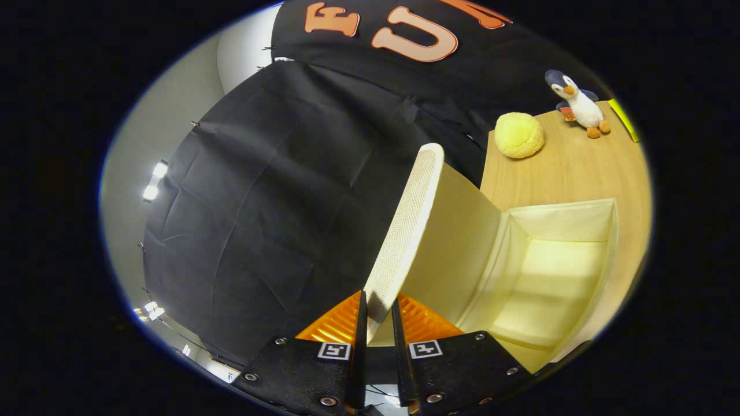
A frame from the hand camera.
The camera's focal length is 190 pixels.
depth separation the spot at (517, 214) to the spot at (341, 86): 48.1cm.
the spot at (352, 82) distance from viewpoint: 70.7cm.
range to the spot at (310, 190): 67.5cm.
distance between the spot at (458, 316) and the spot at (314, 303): 60.5cm.
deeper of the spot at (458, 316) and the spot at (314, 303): The spot at (314, 303).
